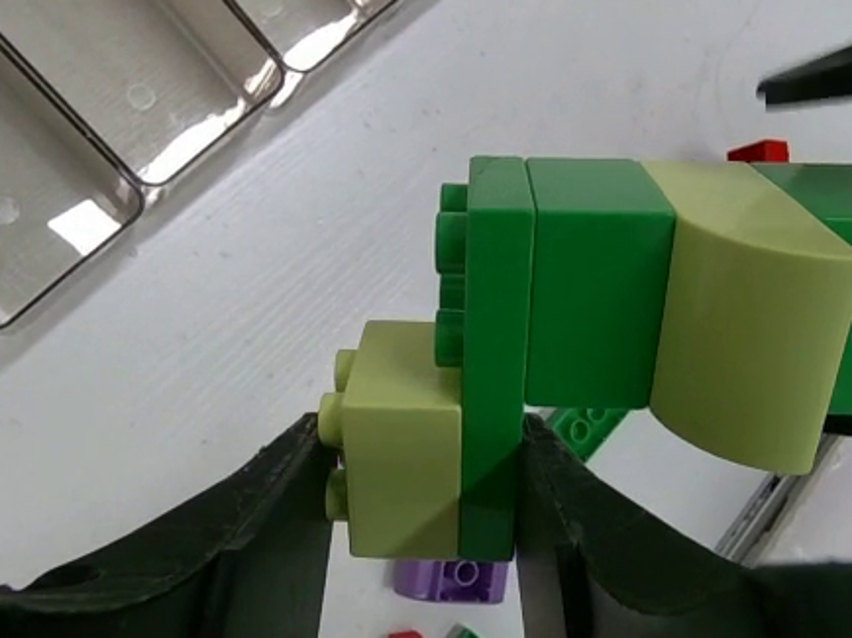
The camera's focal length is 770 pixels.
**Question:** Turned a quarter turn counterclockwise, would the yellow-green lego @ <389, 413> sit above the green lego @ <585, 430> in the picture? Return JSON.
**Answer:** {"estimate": "no"}

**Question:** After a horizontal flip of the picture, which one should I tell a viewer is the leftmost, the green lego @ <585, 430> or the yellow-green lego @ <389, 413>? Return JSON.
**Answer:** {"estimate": "the green lego"}

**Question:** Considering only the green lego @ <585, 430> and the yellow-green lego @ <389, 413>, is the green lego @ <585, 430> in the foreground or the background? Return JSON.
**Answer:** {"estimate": "the background"}

